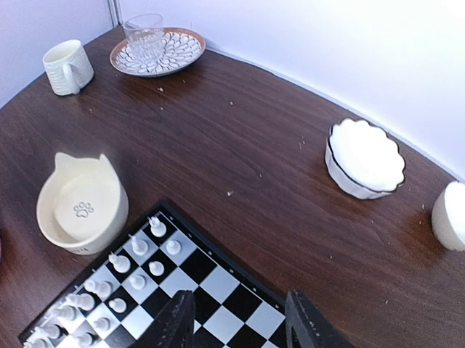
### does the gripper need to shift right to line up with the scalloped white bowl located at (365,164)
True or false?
true

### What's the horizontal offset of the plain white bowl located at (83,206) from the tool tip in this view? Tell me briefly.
Should be 21 cm left.

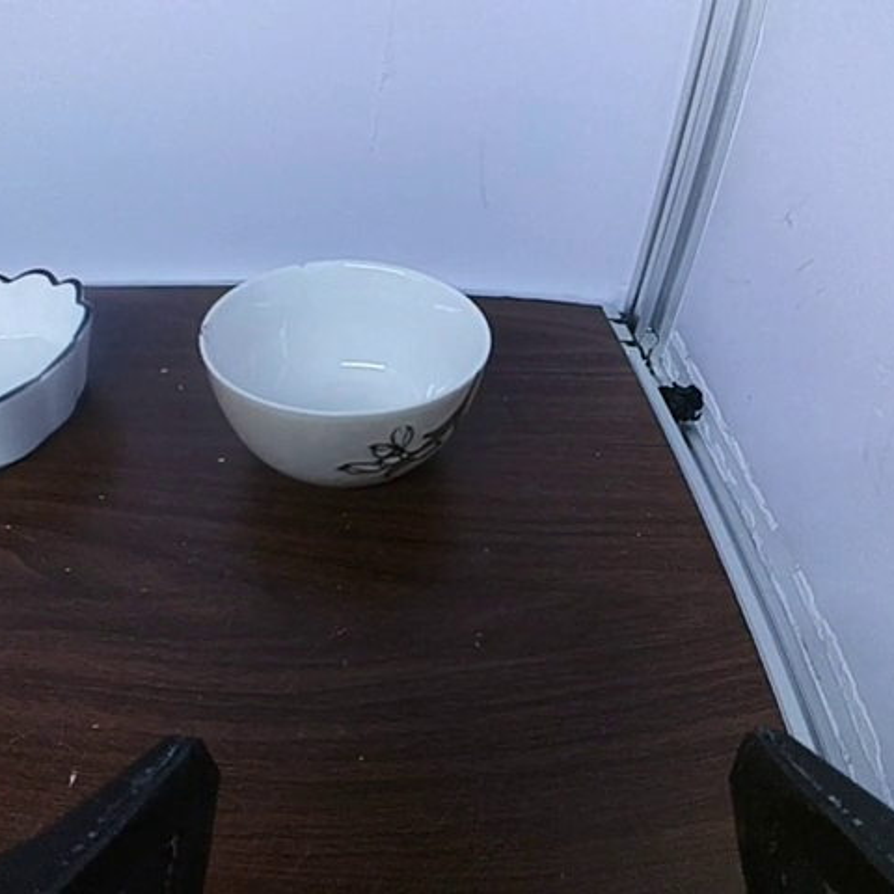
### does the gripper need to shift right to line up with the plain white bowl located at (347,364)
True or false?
false

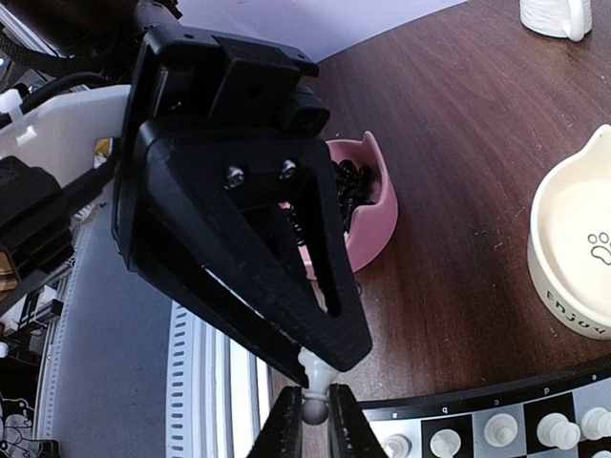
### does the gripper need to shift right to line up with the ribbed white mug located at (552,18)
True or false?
true

